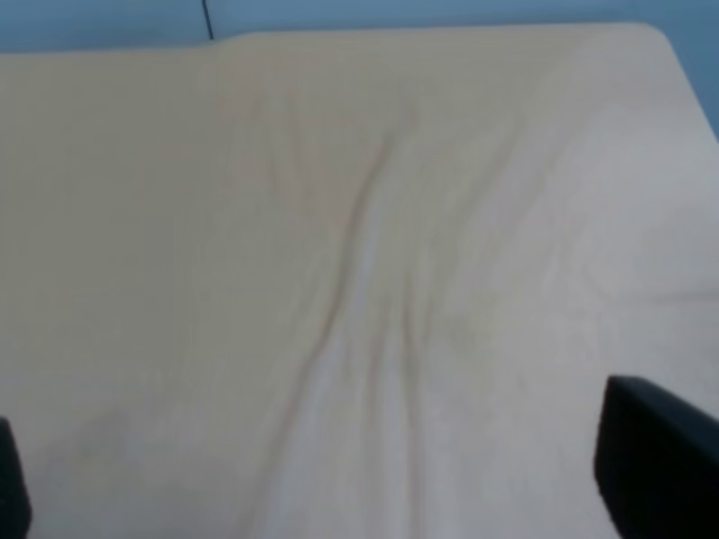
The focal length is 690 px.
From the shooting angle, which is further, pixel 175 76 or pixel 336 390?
pixel 175 76

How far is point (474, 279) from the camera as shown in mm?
433

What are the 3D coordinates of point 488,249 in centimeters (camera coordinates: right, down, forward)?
(7.9, -2.2, 44.7)

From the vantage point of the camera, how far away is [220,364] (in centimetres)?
40.0

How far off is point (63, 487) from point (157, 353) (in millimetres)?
87

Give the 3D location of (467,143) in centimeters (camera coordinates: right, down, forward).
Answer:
(7.5, -10.3, 50.8)

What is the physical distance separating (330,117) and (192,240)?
5.94 inches

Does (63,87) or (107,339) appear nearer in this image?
(107,339)

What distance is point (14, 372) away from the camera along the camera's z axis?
399mm

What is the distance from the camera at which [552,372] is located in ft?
1.289

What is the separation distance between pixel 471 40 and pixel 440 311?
280mm

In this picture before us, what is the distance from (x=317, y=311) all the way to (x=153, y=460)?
4.92 inches

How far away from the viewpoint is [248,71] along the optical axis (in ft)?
1.859

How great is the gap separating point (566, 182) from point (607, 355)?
5.48 inches

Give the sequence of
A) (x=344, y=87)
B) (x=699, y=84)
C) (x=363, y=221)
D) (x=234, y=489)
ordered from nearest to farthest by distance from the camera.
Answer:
(x=234, y=489)
(x=363, y=221)
(x=344, y=87)
(x=699, y=84)

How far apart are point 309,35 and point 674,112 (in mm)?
301

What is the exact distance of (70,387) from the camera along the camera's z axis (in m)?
0.393

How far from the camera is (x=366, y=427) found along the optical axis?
0.374m

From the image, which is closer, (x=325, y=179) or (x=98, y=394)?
(x=98, y=394)

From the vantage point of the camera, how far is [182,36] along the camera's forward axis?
631 millimetres

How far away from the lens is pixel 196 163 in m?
0.502

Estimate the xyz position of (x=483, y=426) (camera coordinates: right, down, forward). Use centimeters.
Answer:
(6.3, 7.7, 37.4)

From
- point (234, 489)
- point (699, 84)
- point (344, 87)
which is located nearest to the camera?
point (234, 489)
